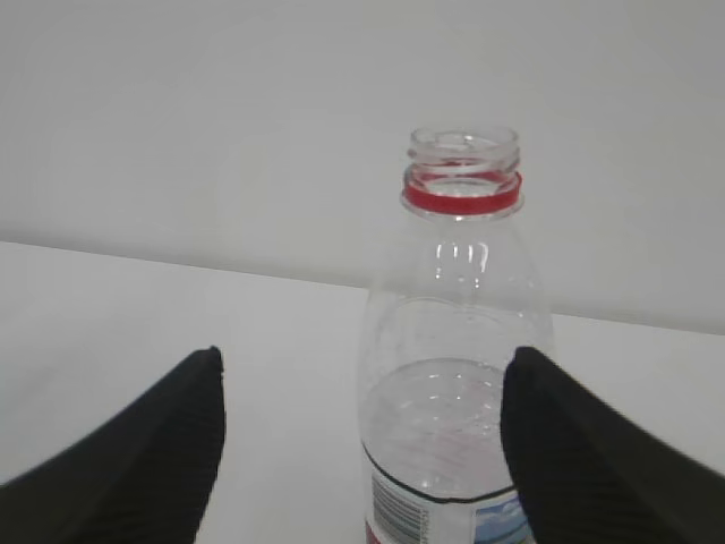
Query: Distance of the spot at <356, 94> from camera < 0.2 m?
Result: No
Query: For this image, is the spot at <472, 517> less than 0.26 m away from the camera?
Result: Yes
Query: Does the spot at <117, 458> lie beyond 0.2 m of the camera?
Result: No
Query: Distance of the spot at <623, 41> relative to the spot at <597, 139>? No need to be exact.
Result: Close to 0.06 m.
